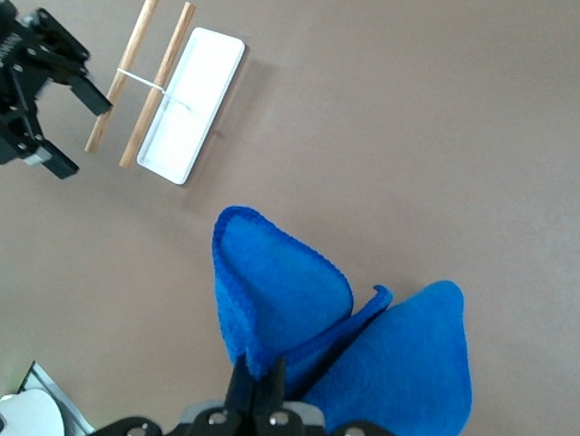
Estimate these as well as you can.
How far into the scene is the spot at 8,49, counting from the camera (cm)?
It's 38.8 cm away.
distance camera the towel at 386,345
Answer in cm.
The depth is 20.4 cm.
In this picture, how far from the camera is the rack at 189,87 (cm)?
Roughly 74.4 cm.
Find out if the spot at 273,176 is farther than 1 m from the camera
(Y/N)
N.
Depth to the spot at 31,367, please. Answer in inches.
Depth: 32.0 in.
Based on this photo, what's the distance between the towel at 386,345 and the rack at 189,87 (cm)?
63.6 cm
